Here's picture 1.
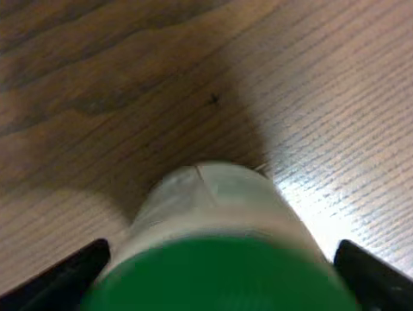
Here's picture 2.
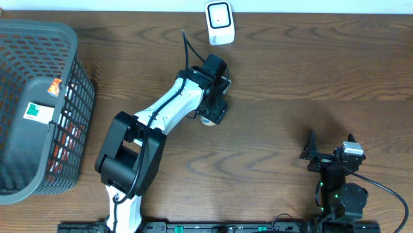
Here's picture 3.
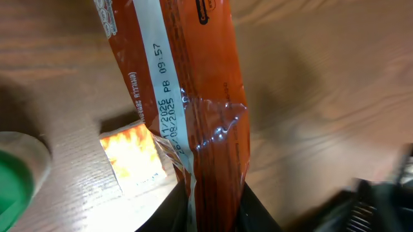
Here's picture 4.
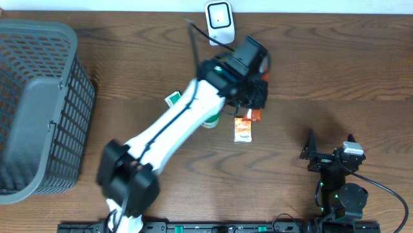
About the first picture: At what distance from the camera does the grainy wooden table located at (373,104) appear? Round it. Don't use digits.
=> Twelve centimetres.
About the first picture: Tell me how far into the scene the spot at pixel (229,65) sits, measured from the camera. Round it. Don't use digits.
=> Eleven centimetres.
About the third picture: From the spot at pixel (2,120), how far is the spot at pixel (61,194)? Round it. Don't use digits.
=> Nine centimetres.
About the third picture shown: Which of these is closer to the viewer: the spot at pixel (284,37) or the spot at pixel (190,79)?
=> The spot at pixel (190,79).
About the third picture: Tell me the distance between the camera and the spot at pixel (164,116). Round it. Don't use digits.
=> Seven centimetres.
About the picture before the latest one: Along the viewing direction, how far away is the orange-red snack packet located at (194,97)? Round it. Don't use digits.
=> Seven centimetres.
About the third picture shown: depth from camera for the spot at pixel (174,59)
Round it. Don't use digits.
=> Seven centimetres.
